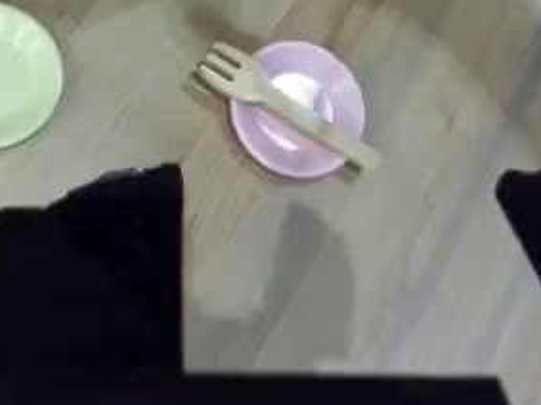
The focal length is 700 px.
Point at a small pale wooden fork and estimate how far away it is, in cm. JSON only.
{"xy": [232, 73], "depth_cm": 38.0}
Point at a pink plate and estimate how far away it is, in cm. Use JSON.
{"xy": [308, 73], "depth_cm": 40.0}
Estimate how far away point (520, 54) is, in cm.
44.4
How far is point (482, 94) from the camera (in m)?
0.43
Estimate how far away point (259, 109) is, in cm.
38.8
